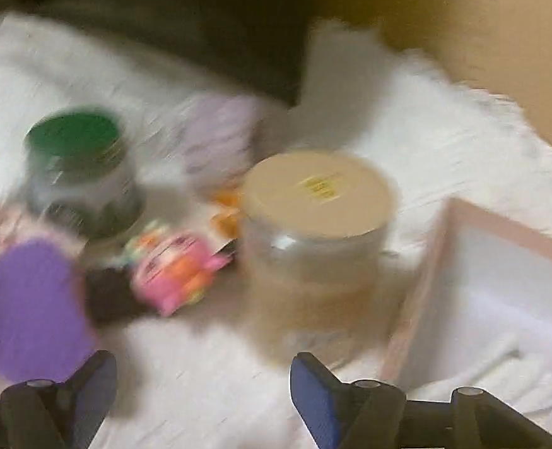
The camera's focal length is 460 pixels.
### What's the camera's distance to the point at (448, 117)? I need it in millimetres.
341

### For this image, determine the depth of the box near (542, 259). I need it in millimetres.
278

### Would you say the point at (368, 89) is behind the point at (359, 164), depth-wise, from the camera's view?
Yes.

